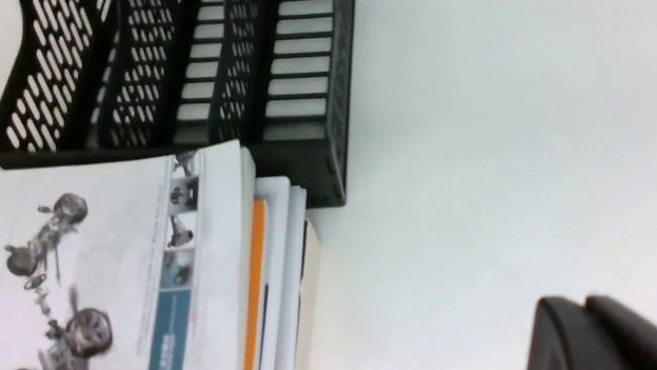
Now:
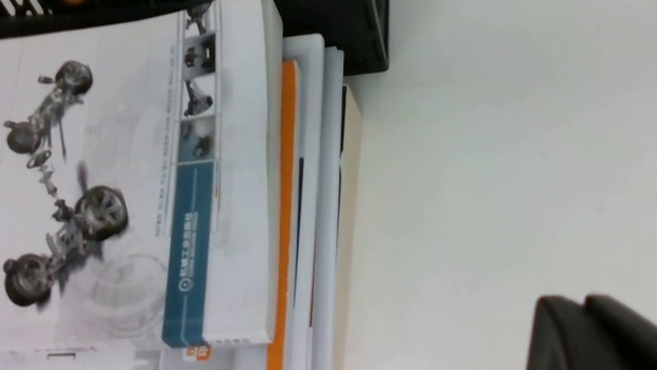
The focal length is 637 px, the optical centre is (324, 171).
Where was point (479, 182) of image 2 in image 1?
[419, 308]
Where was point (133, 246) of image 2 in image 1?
[115, 363]
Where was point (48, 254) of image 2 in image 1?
[40, 369]
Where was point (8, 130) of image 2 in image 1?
[9, 253]
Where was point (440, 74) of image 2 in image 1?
[388, 210]
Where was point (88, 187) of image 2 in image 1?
[79, 308]
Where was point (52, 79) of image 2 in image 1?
[50, 209]
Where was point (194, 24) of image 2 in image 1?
[180, 168]
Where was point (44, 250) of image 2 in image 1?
[36, 365]
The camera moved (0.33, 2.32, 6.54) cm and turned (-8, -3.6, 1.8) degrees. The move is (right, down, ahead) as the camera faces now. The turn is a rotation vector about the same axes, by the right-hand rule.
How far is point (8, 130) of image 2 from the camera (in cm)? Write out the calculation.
In image 1: (9, 253)
Lens distortion: small
With the camera's turn undone = (9, 253) rotated by (8, 3.6, -1.8) degrees = (61, 171)
Parallax in x = 61 - 8 = 53 px
Pixels from centre = 61 - 324 = -263 px
Depth = (focal length * move right - pixels from centre * move ahead) / parallax = (637 * 0.33 - (-263) * 6.54) / 53 = (210.21 - (-1720.02)) / 53 = 1930.23 / 53 = 36.4 cm
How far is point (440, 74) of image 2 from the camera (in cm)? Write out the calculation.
In image 1: (388, 210)
Lens distortion: small
With the camera's turn undone = (388, 210) rotated by (8, 3.6, -1.8) degrees = (429, 118)
Parallax in y = 118 - 74 = 44 px
Pixels from centre = 118 - 171 = -53 px
Depth = (focal length * move down - pixels from centre * move ahead) / parallax = (637 * 2.32 - (-53) * 6.54) / 44 = (1477.84 - (-346.62)) / 44 = 1824.46 / 44 = 41.5 cm
